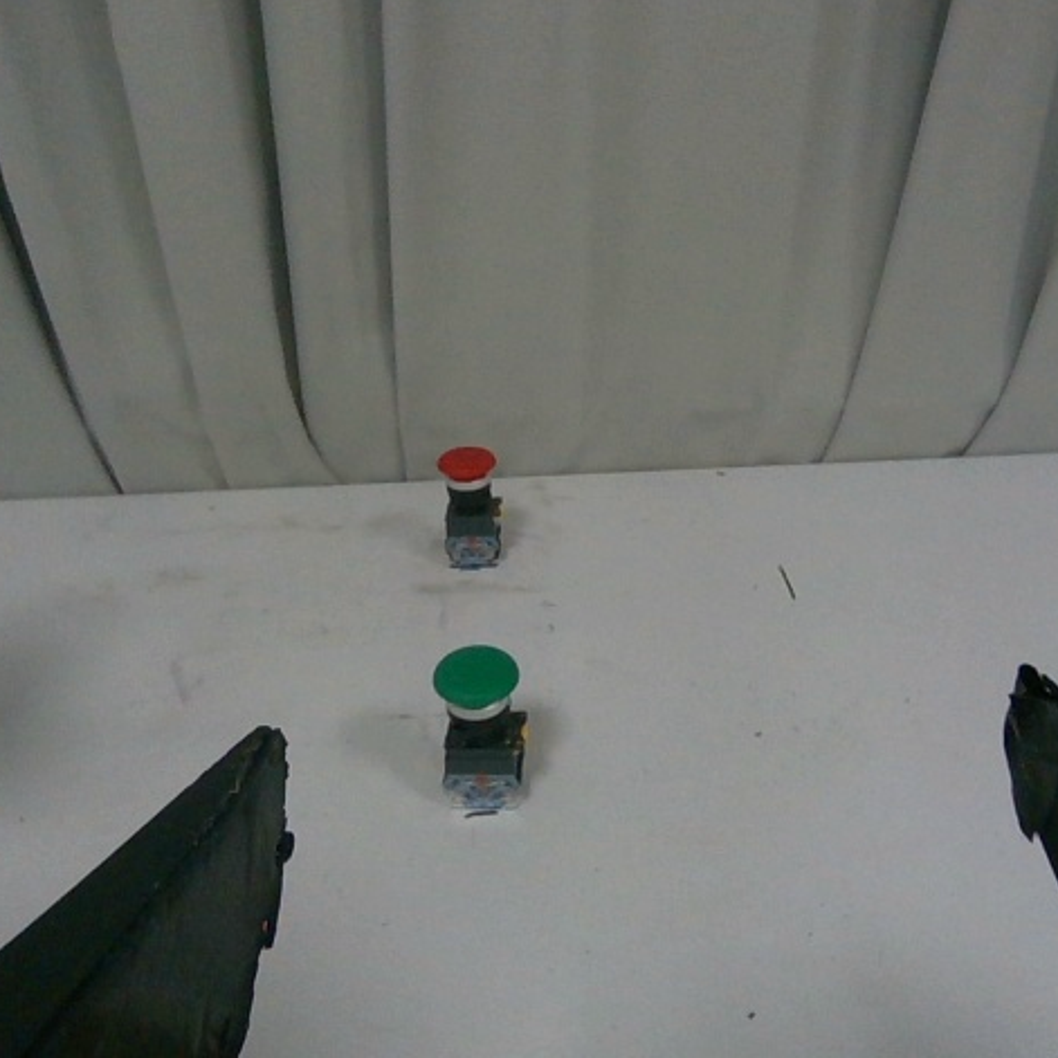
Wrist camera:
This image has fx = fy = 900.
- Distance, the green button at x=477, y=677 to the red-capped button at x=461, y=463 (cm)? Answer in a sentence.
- Going straight from the green button at x=477, y=677 to the red-capped button at x=461, y=463 covers 21 centimeters.
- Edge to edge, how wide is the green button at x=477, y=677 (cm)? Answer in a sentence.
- The green button at x=477, y=677 is roughly 4 centimeters across.
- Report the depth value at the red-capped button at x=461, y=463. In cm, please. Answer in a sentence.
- From where the picture was taken, the red-capped button at x=461, y=463 is about 58 centimeters away.
